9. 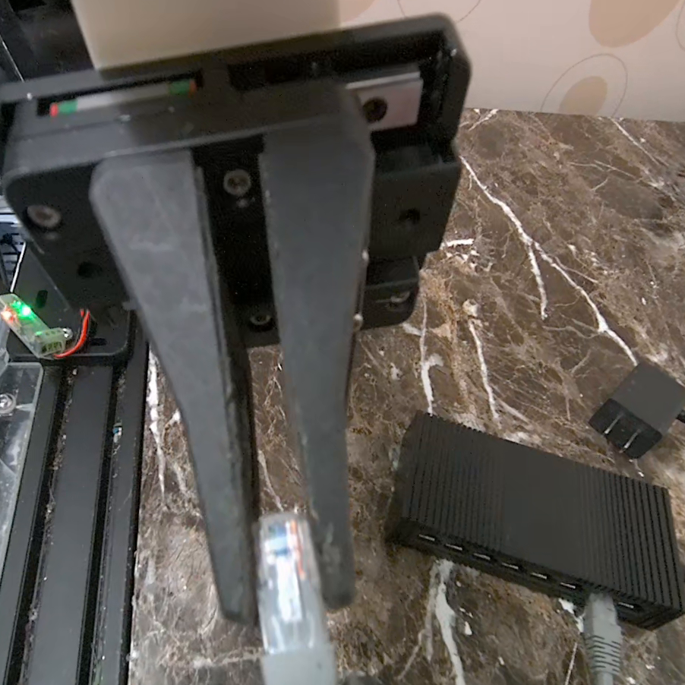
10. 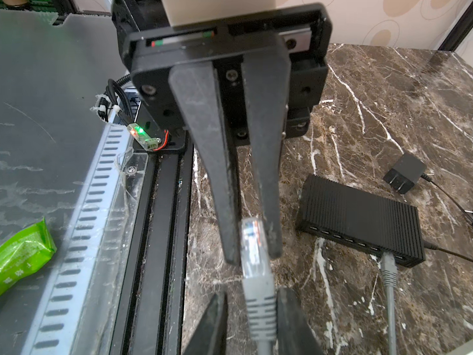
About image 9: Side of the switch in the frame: right.
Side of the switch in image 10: right.
